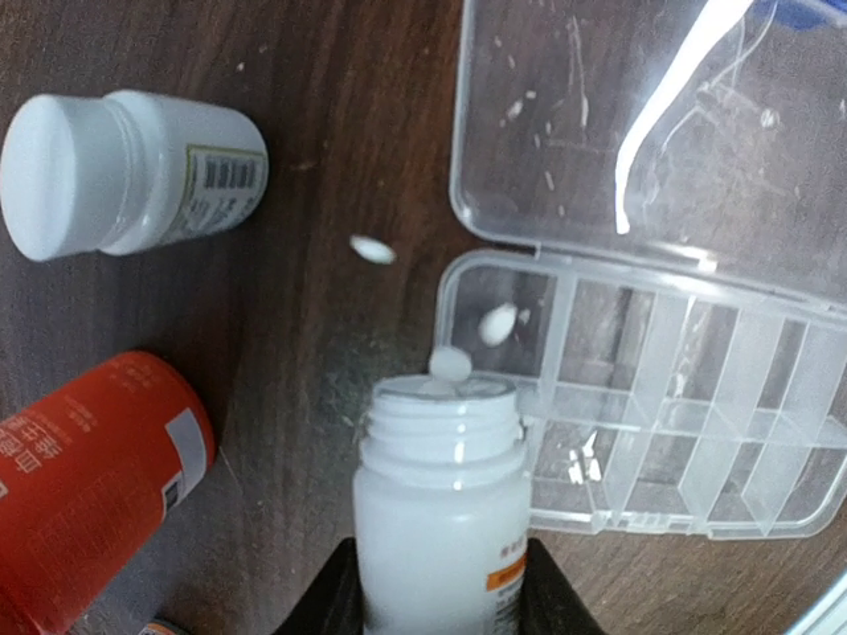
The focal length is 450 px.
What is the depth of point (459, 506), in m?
0.063
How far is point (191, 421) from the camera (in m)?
0.121
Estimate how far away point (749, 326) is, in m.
0.097
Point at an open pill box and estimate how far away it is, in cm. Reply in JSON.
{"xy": [635, 437], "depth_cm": 11.0}
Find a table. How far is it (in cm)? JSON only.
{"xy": [331, 106], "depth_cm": 9.7}
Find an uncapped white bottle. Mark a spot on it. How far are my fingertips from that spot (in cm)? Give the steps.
Where the fingertips would meet: pixel (439, 562), depth ≈ 9.3 cm
Uncapped white bottle: pixel (441, 490), depth ≈ 6.4 cm
Ahead = object depth - fingertip depth = 6.4 - 9.3 = -2.9 cm
Right of the fingertips ≈ 0.0 cm
Down from the fingertips ≈ -2.9 cm
Straight-line distance = √(ahead² + right² + down²) = √((-2.9)² + 0.0² + (-2.9)²) = 4.1 cm
